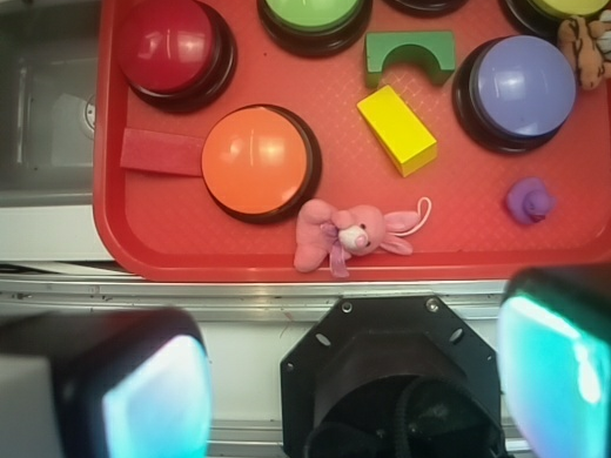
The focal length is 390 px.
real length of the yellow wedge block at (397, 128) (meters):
0.066
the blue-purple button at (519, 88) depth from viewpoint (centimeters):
26.2
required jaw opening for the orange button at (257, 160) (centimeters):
7.9
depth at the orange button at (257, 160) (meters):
0.257
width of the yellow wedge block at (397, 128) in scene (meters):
0.032
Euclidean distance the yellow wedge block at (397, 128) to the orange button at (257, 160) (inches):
3.9
